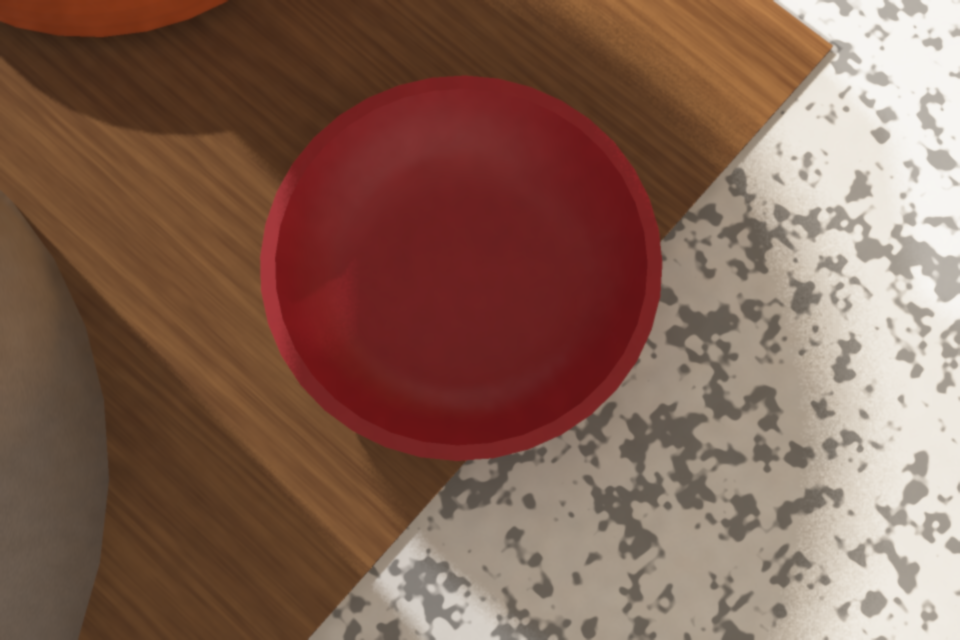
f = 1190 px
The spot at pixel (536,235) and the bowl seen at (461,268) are 18 mm apart.
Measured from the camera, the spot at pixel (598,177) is 248 mm away.
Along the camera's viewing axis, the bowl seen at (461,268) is 254 mm out.
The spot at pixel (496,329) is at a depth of 250 mm.
